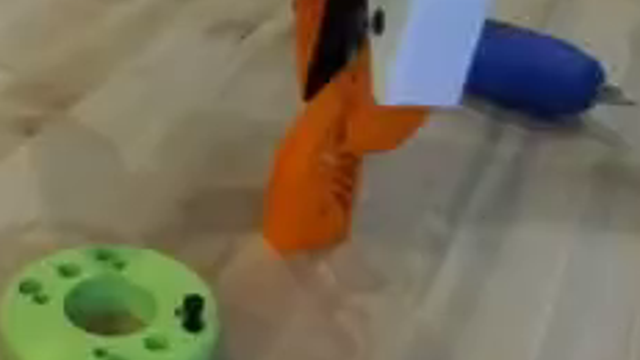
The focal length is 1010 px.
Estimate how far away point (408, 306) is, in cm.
46.5
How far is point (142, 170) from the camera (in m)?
0.528
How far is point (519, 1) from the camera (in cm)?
78.6
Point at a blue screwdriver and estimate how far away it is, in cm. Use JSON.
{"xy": [536, 76], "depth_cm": 60.8}
